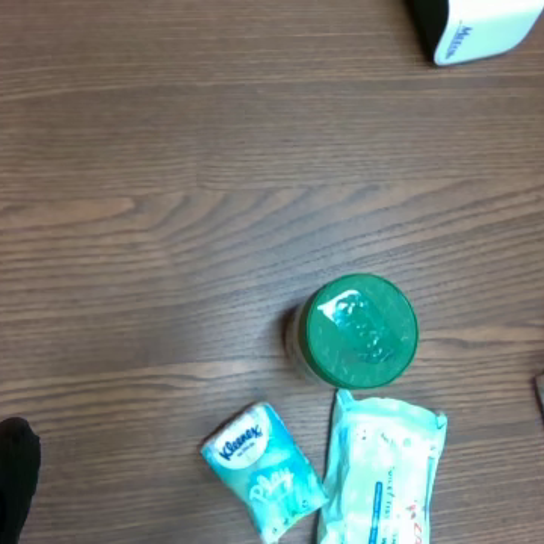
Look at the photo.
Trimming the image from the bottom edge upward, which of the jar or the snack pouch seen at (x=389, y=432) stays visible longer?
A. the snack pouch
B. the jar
B.

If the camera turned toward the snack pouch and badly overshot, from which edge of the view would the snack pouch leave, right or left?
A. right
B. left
B.

